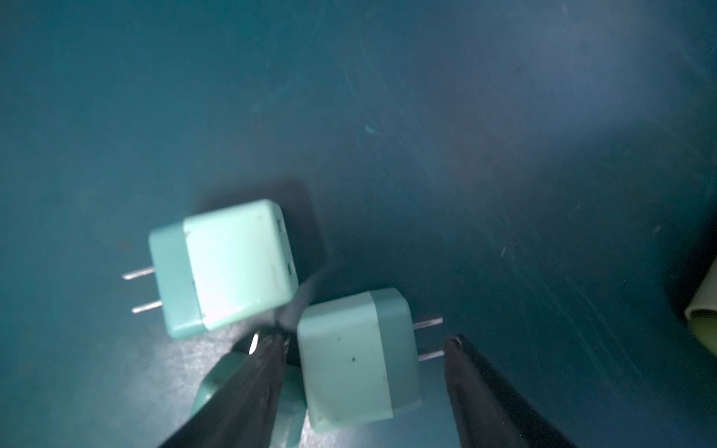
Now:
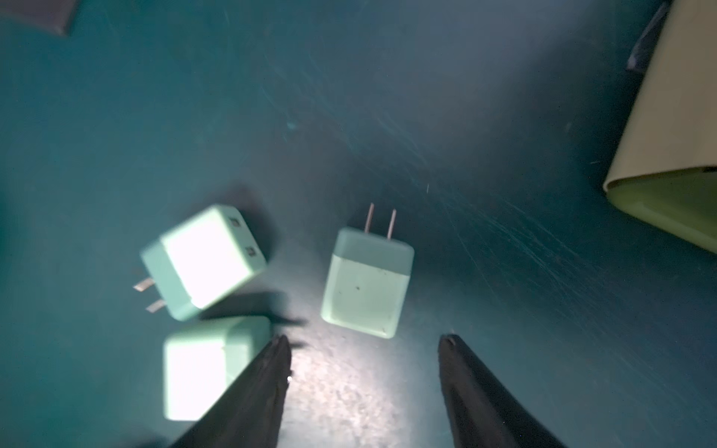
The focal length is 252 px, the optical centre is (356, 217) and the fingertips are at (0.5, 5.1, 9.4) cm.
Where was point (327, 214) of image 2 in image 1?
[384, 244]
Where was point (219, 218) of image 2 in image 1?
[268, 218]
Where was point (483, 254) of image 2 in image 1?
[545, 345]
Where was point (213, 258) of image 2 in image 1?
[245, 268]
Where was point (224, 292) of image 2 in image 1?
[238, 314]
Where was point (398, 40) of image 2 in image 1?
[507, 79]
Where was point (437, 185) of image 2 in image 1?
[514, 251]
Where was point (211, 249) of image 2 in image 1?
[245, 254]
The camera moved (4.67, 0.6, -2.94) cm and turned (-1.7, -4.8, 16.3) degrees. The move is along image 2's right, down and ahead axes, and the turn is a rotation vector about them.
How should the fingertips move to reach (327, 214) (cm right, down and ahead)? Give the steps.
Match in image 1: (384, 244)
Lens distortion: small
Without the rotation = (384, 244) rotated by (1.7, 4.8, -16.3) degrees = (411, 225)
Shift in x = 411 - 327 = 84 px
Pixels from centre = 411 - 356 = 55 px
Depth = (focal length * move right - pixels from centre * move ahead) / shift = (252 * 4.67 - 55 * (-2.94)) / 84 = (1176.84 - (-161.7)) / 84 = 1338.54 / 84 = 15.9 cm
Right of the camera = (x - centre x) * depth / focal length = (327 - 356) * 15.9 / 252 = -1.8 cm
Down from the camera = (y - centre y) * depth / focal length = (214 - 217) * 15.9 / 252 = -0.2 cm
From the fingertips = (right, down, depth) - fingertips = (-1.8, -0.2, 15.9) - (0.5, 5.1, 9.4) = (-2.3, -5.3, 6.5) cm
Would the fingertips close on that exact spot? no
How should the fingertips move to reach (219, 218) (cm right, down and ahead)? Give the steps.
Match in image 1: (268, 218)
Lens distortion: small
Without the rotation = (268, 218) rotated by (1.7, 4.8, -16.3) degrees = (294, 232)
Shift in x = 294 - 219 = 75 px
Pixels from centre = 294 - 356 = -62 px
Depth = (focal length * move right - pixels from centre * move ahead) / shift = (252 * 4.67 - (-62) * (-2.94)) / 75 = (1176.84 - 182.28) / 75 = 994.56 / 75 = 13.3 cm
Right of the camera = (x - centre x) * depth / focal length = (219 - 356) * 13.3 / 252 = -7.2 cm
Down from the camera = (y - centre y) * depth / focal length = (218 - 217) * 13.3 / 252 = 0.1 cm
From the fingertips = (right, down, depth) - fingertips = (-7.2, 0.1, 13.3) - (0.5, 5.1, 9.4) = (-7.7, -5.0, 3.9) cm
Would the fingertips close on that exact spot? no
